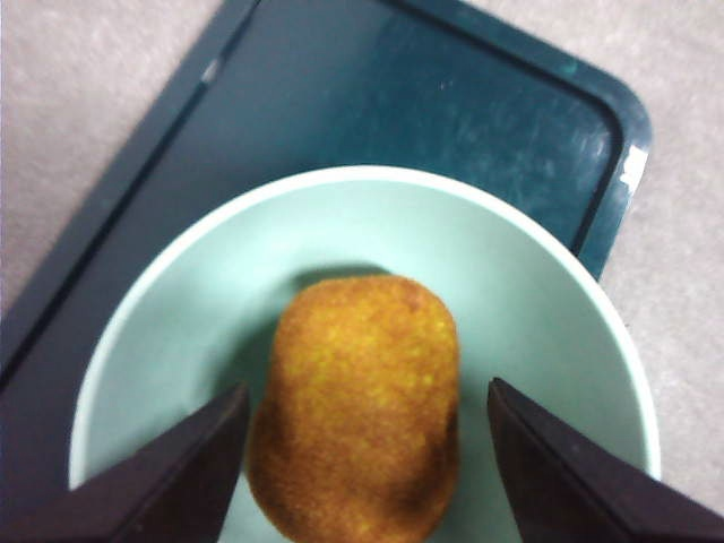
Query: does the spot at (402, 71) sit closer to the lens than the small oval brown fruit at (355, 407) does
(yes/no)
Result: No
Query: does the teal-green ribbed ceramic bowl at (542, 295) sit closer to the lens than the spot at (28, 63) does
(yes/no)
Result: Yes
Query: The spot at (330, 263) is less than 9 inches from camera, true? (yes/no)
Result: Yes
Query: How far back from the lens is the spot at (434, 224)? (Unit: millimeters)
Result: Approx. 135 millimeters
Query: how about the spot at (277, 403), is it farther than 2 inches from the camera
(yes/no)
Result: Yes
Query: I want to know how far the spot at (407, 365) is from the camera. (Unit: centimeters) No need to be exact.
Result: Approx. 12 centimeters
